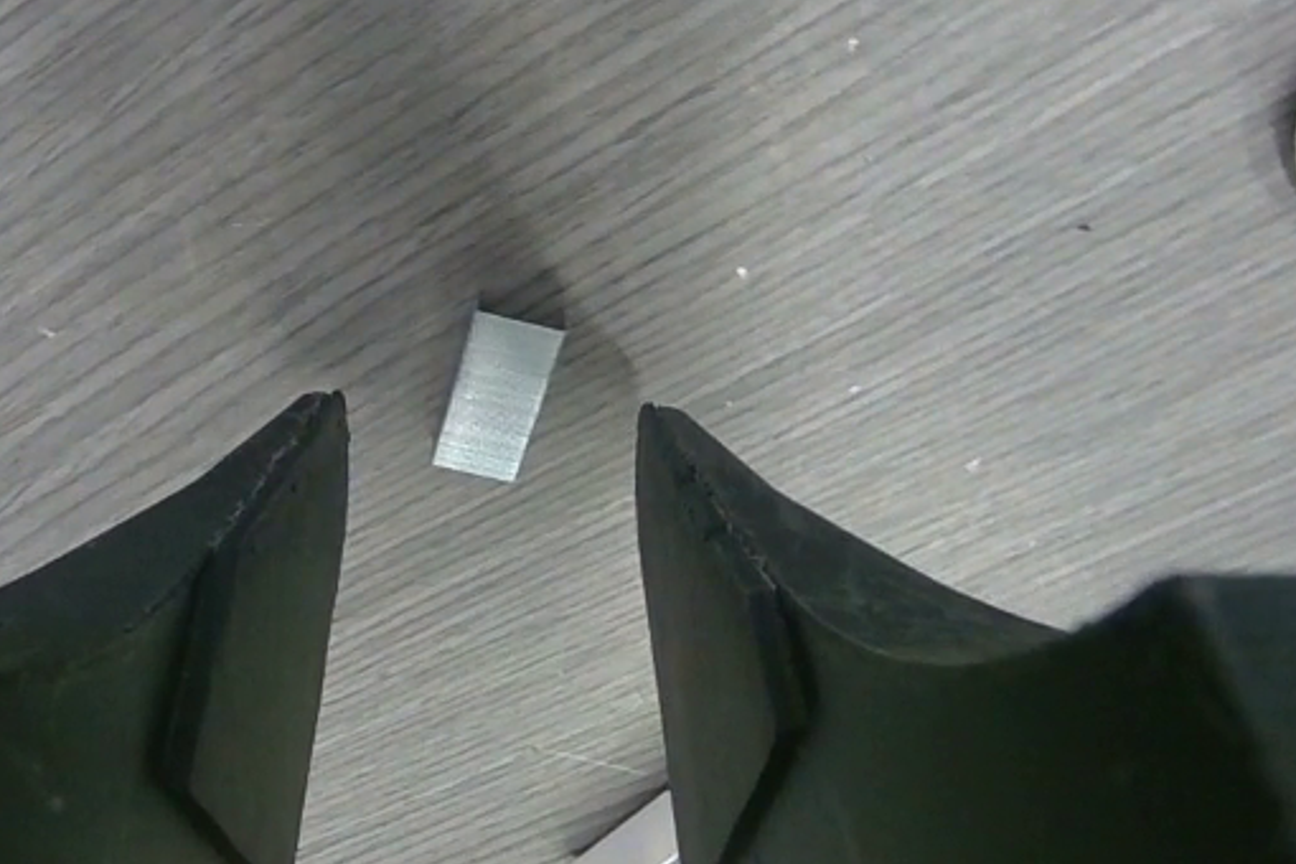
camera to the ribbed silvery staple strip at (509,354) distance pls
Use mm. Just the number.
154

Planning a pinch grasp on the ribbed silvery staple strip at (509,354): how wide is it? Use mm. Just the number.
12

